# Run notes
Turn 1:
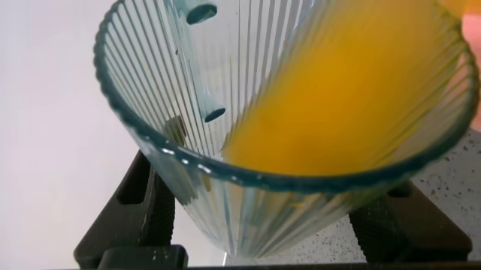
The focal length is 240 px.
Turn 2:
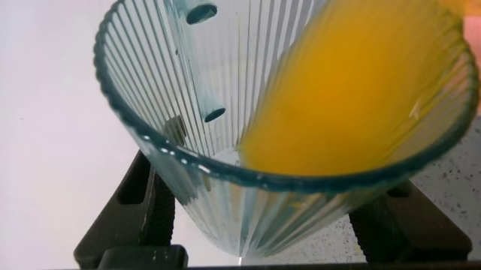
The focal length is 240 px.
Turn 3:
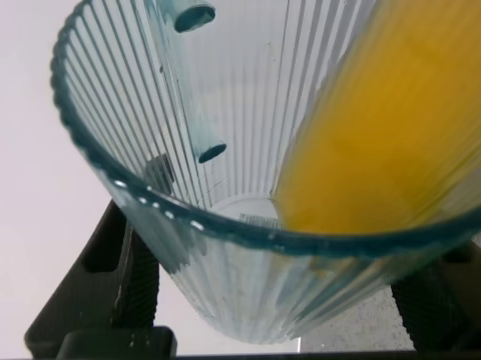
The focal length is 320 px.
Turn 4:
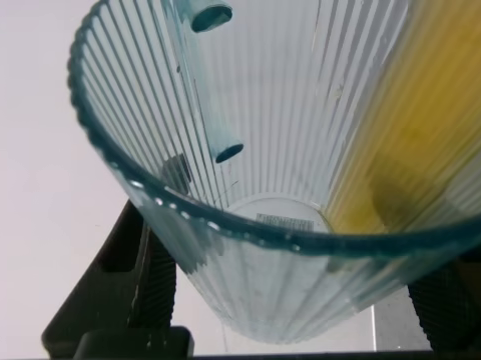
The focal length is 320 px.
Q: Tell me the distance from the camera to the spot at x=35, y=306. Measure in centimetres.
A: 43.5
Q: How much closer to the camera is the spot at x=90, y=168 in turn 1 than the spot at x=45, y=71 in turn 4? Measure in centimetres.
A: 5.5
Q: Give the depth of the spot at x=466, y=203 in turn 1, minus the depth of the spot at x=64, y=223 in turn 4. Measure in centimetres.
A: -26.5
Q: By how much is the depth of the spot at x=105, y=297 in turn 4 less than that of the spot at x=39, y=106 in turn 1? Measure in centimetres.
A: 23.3
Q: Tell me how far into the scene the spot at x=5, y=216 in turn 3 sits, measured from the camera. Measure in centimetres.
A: 37.0
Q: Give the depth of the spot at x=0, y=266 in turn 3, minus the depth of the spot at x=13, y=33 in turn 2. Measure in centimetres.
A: 7.8
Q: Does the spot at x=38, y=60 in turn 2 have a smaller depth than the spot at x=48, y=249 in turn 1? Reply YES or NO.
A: YES
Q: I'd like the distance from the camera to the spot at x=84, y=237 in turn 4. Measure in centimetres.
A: 42.1
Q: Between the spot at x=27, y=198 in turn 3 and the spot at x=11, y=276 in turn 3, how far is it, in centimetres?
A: 9.9
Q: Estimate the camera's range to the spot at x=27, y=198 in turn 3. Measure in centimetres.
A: 36.9
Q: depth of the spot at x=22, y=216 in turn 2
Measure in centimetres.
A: 34.9
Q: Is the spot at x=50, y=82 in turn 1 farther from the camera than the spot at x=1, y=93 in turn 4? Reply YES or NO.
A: NO
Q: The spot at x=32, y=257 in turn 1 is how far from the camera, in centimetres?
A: 35.2
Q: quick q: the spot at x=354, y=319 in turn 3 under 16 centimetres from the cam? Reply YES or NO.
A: NO
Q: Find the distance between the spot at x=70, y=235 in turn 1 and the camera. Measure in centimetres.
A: 36.2
